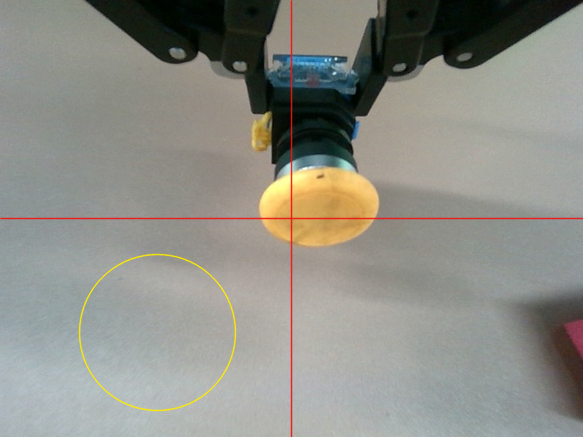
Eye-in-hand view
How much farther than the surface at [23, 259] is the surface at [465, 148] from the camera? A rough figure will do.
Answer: About 5 centimeters
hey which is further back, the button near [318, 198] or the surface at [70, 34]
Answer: The surface at [70, 34]
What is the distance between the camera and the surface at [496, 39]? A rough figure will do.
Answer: About 10 centimeters
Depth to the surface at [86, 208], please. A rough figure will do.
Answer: About 23 centimeters
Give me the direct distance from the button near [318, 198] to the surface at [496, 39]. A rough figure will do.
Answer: About 7 centimeters
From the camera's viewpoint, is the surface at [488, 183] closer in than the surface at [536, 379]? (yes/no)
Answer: No
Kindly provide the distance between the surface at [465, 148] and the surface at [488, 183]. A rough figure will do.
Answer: About 3 centimeters
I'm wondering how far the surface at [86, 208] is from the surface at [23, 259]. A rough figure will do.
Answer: About 5 centimeters
